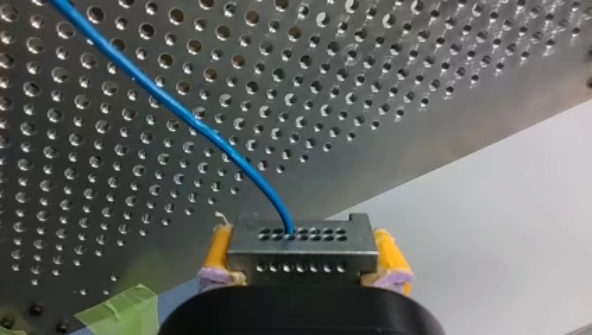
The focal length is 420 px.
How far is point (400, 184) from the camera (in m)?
0.361
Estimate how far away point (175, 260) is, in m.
0.360
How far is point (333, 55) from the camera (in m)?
0.283
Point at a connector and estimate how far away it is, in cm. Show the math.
Position in the image: (300, 242)
Opposite edges: (229, 249), (376, 249)
Apparent size = 376 - 229 = 147 px
Actual size ≈ 4.0 cm
Depth = focal length * actual size / apparent size = 420 * 4.0 / 147 = 11.4 cm
